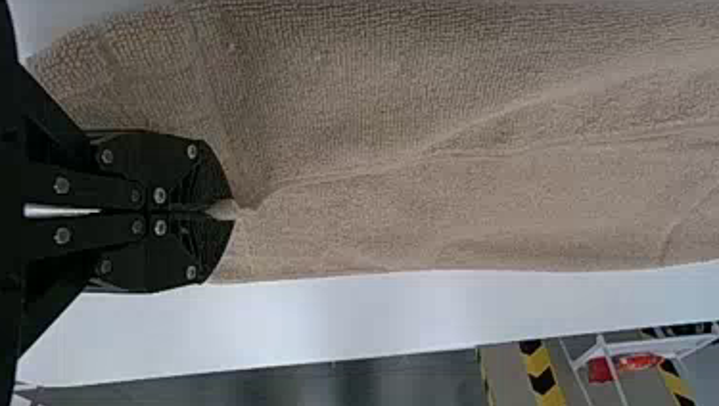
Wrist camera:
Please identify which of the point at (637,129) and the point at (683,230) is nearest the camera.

the point at (637,129)

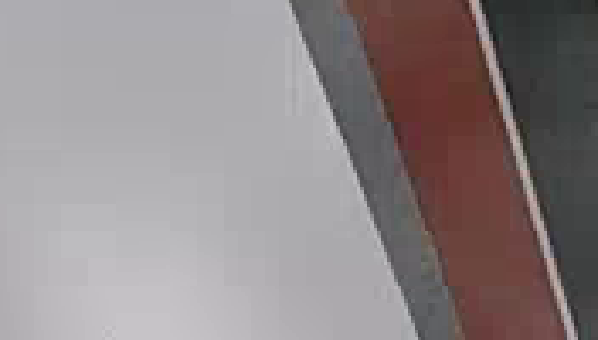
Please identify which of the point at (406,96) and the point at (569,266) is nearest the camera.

the point at (406,96)

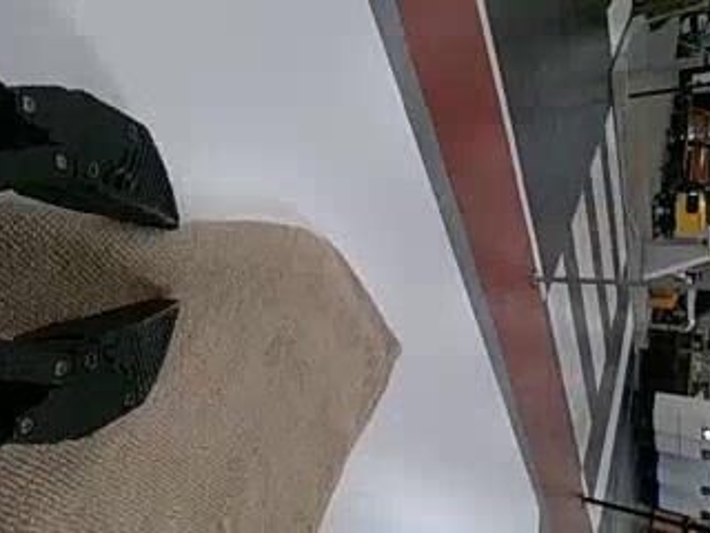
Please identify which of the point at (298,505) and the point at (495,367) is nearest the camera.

the point at (298,505)

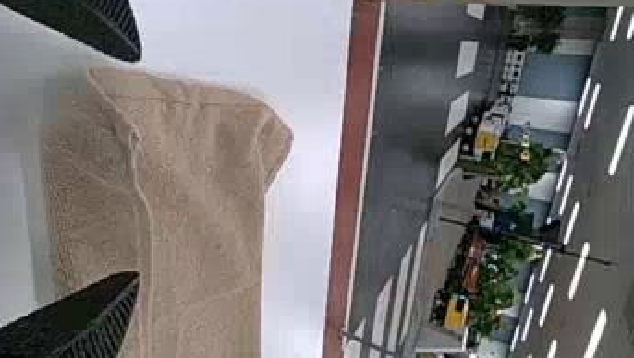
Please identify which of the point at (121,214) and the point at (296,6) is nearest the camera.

the point at (121,214)

